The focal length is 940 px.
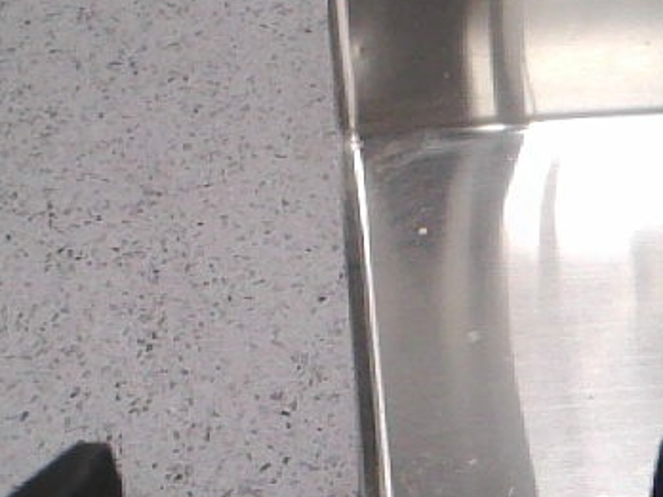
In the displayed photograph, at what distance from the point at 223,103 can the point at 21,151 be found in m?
0.07

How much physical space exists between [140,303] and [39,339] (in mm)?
32

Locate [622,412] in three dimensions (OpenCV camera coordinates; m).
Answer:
(0.159, 0.090, 0.504)

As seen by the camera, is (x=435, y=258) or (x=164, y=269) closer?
(x=164, y=269)

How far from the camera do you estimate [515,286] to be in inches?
21.23

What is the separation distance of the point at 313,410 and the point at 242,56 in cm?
14.3

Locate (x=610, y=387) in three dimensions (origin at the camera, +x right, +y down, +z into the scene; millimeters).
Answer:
(155, 77, 511)

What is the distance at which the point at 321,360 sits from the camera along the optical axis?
0.951ft

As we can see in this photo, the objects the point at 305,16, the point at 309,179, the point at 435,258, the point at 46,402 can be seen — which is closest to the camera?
the point at 46,402

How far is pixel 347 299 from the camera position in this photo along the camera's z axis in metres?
0.30

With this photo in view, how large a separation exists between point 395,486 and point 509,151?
8.85 inches

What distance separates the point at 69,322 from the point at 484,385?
27.5 centimetres

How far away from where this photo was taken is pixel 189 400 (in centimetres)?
28.5

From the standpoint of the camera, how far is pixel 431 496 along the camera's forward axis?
479 mm

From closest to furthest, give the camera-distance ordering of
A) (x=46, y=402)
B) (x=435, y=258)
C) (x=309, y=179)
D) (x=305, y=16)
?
(x=46, y=402) < (x=309, y=179) < (x=305, y=16) < (x=435, y=258)

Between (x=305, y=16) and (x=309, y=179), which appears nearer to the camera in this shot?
(x=309, y=179)

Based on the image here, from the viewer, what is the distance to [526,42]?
56.2cm

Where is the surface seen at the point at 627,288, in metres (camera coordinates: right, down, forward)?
(0.174, 0.024, 0.544)

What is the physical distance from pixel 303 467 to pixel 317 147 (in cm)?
11.5

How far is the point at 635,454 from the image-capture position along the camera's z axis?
19.29 inches

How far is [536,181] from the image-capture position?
575 millimetres

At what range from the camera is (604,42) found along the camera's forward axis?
558 mm

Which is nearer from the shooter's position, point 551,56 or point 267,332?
point 267,332
